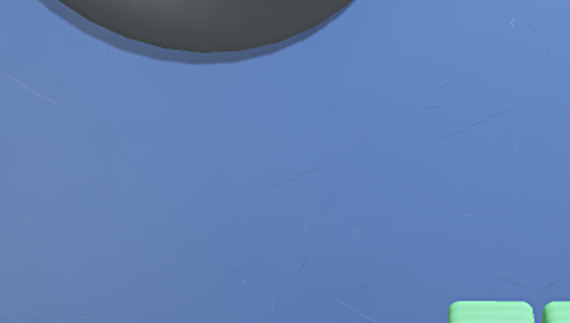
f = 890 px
How far back from the lens is point (362, 169)?
A: 935mm
B: 438mm
Answer: B
Of the two, point (344, 295) and point (427, 41), which is closest to the camera?
A: point (427, 41)
B: point (344, 295)
Answer: A
Is the camera more than 200mm away from point (478, 56)?
A: Yes
B: No
Answer: A
Measure the straight-line distance from point (362, 169) to point (344, 295).
A: 46mm
B: 74mm
C: 29mm
Answer: B
Tell me how far into the scene point (453, 86) sits, measured from the camera.
A: 240mm
B: 141mm
C: 409mm
Answer: C
Camera-to-point (334, 3) range?
A: 384mm
B: 764mm
Answer: A
